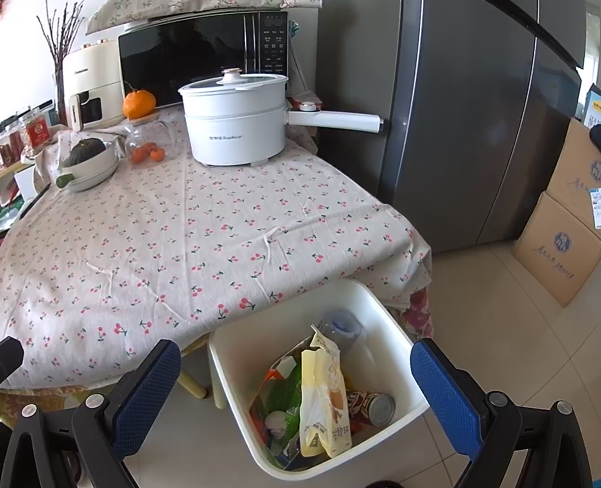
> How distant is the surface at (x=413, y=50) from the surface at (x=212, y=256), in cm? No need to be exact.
Roughly 52 cm
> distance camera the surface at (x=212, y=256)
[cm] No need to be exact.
Roughly 35 cm
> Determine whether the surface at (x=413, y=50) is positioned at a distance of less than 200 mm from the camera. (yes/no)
No
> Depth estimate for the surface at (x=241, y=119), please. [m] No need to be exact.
Roughly 0.48 m
